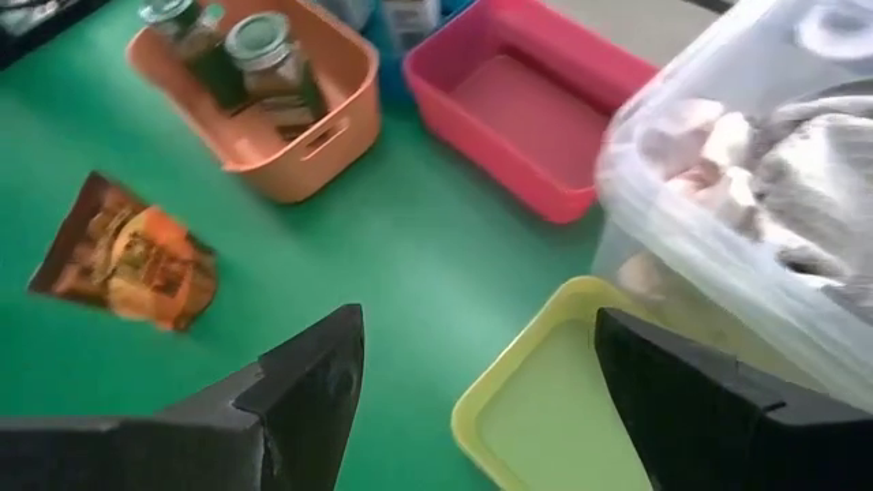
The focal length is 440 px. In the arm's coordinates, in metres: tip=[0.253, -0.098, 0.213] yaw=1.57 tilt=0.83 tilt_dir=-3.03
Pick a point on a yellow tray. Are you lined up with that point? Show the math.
Yellow tray: pixel (538, 427)
Where the gripper would land if it went straight down: (496, 419)
Gap right in the image ≈ 0.027 m
Gap up in the image ≈ -0.005 m
Image right, in the arm's axes = (cos(yaw), sin(yaw)) = (cos(1.57), sin(1.57)) = (0.001, 1.000)
Image up, in the arm's axes = (-sin(yaw), cos(yaw)) = (-1.000, 0.001)
Move = gap right · image right + gap up · image up = 0.027 · (0.001, 1.000) + (-0.005) · (-1.000, 0.001) = (0.005, 0.027) m
New position = tip + move = (0.253, -0.098) + (0.005, 0.027) = (0.258, -0.071) m
Distance to move = √(0.005² + 0.027²) = 0.027 m
Lined up (within 0.02 m)? 0.027 ≥ 0.02, so no
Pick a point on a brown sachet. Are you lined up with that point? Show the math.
Brown sachet: pixel (128, 265)
Where the gripper would land if it went straight down: (496, 419)
Gap right in the image ≈ -0.236 m
Gap up in the image ≈ 0.089 m
Image right, in the arm's axes = (cos(yaw), sin(yaw)) = (cos(1.57), sin(1.57)) = (0.001, 1.000)
Image up, in the arm's axes = (-sin(yaw), cos(yaw)) = (-1.000, 0.001)
Move = gap right · image right + gap up · image up = -0.236 · (0.001, 1.000) + 0.089 · (-1.000, 0.001) = (-0.089, -0.236) m
New position = tip + move = (0.253, -0.098) + (-0.089, -0.236) = (0.164, -0.334) m
Distance to move = √((-0.089)² + (-0.236)²) = 0.252 m
Lined up (within 0.02 m)? 0.252 ≥ 0.02, so no
